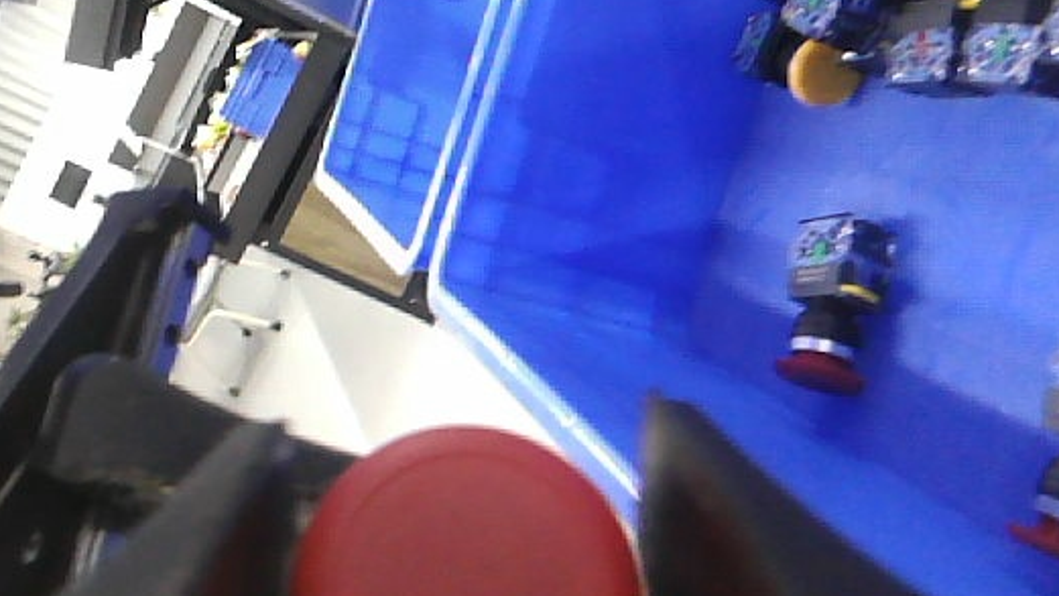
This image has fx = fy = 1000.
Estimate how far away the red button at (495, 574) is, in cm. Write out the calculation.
Physical size ~ 3.5 cm
Opposite edges: (295, 574), (637, 574)
Apparent size = 637 - 295 = 342 px
Distance from the camera = focal length * physical size / apparent size = 1000 * 3.5 / 342 = 10.2 cm
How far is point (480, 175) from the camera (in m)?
0.546
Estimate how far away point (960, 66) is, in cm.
42.3
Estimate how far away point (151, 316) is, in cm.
20.3
